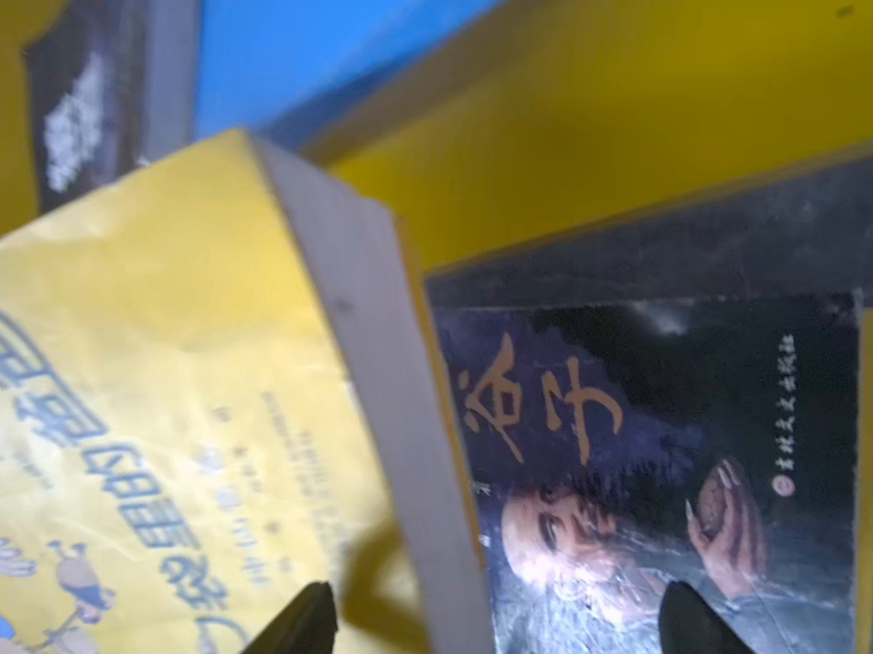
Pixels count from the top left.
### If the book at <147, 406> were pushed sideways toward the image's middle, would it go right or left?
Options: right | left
right

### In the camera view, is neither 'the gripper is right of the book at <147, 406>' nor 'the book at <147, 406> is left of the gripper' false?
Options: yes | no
yes

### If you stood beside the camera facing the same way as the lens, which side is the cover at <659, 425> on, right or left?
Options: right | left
right

